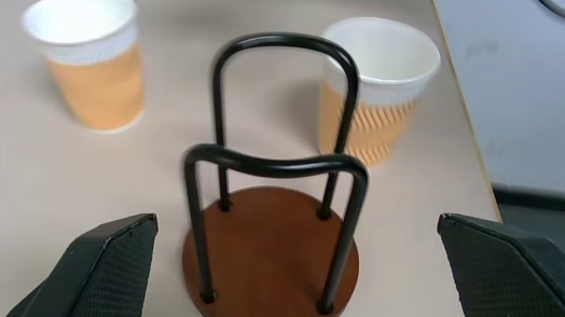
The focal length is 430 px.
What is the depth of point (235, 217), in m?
0.274
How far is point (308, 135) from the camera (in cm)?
32.9
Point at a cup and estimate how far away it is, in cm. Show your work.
Location: (104, 67)
Edge pixels: (56, 80), (137, 33)
Size in the image = √((137 − 56)² + (80 − 33)²) = 94 px
Real size ≈ 6.8 cm
Depth = focal length × real size / size in the image = 430 × 6.8 / 94 = 31.1 cm
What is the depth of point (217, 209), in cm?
27.8
